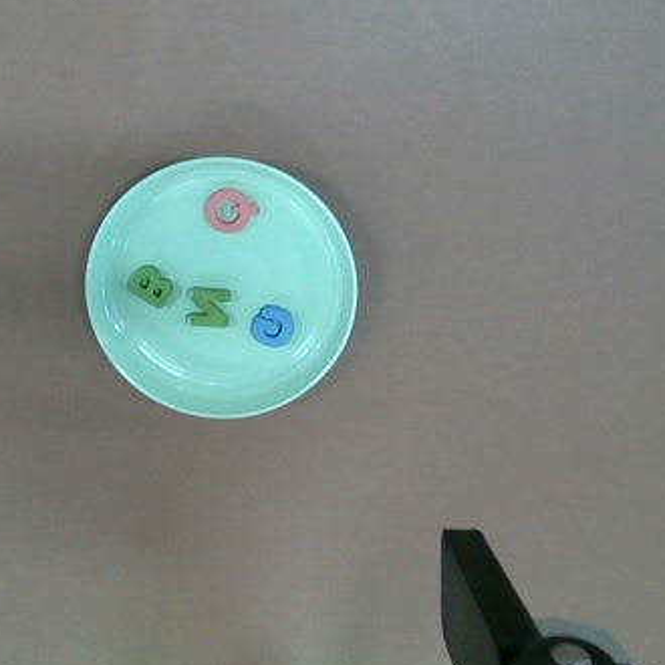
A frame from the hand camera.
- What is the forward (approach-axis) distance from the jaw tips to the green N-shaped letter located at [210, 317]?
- 43cm.
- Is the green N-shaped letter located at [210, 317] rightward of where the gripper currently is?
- No.
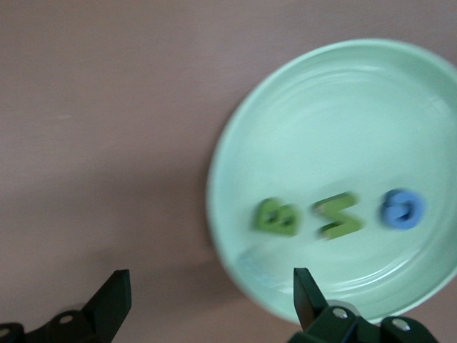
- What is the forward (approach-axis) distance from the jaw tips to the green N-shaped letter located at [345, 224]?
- 4cm.
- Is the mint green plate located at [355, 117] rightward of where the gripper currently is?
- Yes.
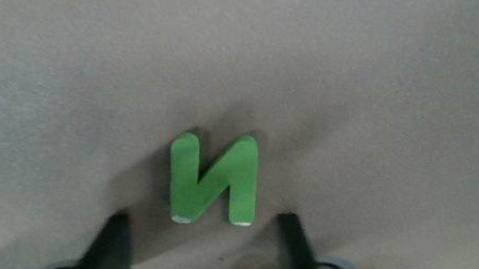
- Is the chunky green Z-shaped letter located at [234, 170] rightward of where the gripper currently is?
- Yes.
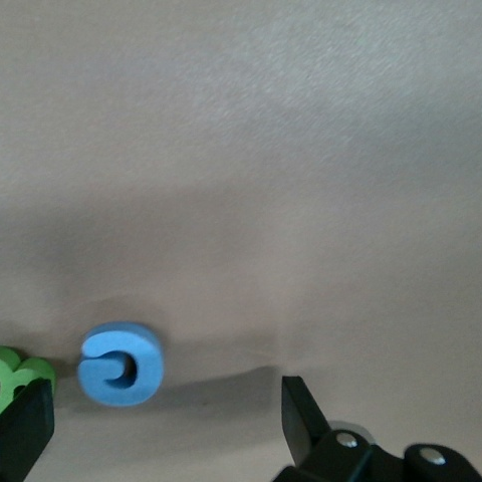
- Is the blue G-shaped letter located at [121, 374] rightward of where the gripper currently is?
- No.
